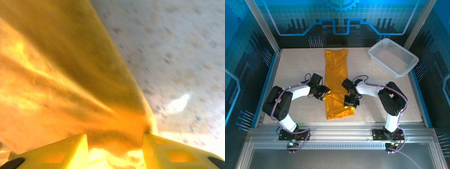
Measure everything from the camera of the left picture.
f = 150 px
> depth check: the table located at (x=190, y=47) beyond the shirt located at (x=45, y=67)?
no
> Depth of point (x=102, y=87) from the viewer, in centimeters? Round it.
8 centimeters
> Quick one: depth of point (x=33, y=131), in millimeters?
119 millimeters
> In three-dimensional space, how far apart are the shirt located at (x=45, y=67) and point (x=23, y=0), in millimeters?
32 millimeters
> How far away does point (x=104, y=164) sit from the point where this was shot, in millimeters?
121 millimeters
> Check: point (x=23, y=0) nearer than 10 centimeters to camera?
yes
